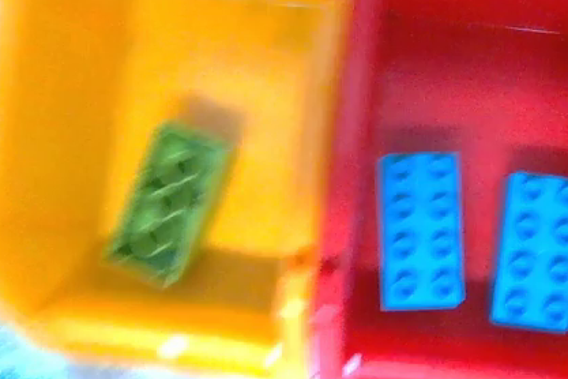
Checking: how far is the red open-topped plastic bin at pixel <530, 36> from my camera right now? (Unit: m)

0.242 metres

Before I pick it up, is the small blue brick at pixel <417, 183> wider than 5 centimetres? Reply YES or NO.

NO

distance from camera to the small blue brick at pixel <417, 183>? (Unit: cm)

22.3 centimetres

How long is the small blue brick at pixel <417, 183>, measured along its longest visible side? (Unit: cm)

6.5 centimetres

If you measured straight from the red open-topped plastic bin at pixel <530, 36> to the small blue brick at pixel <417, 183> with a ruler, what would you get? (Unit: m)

0.089 metres

